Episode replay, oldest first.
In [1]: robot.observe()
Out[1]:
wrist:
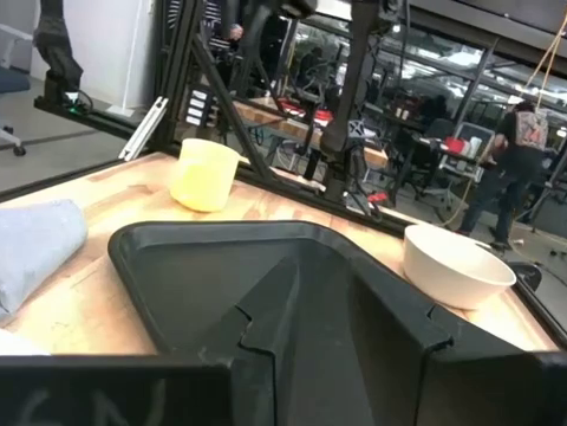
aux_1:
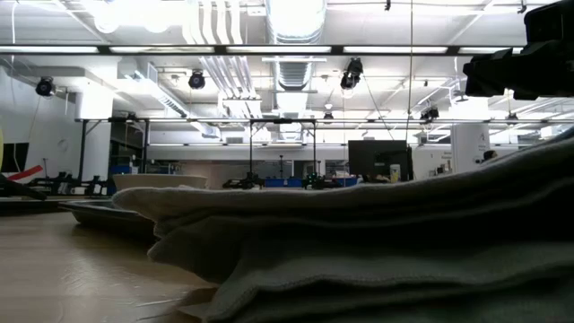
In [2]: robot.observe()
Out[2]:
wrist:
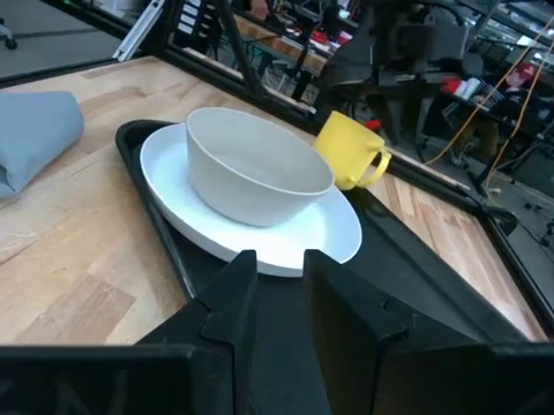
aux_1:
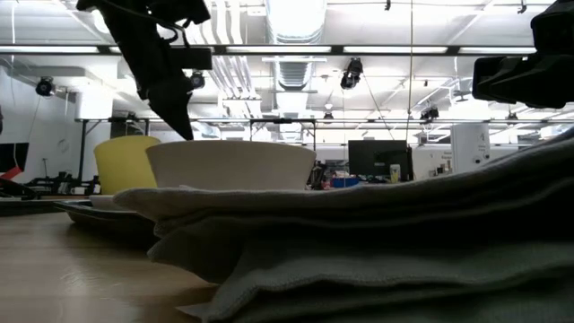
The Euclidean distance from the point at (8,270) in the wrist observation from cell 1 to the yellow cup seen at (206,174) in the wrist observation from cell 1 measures 296mm.
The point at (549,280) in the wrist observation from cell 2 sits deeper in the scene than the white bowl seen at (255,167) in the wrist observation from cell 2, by 2434mm.
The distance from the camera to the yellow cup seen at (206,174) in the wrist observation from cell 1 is 558mm.
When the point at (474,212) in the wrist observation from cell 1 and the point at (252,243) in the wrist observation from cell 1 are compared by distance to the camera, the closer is the point at (252,243) in the wrist observation from cell 1.
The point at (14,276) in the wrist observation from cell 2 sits 240mm from the camera.
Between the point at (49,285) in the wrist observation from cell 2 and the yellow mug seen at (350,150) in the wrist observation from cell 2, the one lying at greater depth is the yellow mug seen at (350,150) in the wrist observation from cell 2.
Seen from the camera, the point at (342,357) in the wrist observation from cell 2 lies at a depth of 77mm.
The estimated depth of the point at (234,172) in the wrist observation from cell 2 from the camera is 331mm.
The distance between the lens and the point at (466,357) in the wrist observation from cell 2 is 40mm.
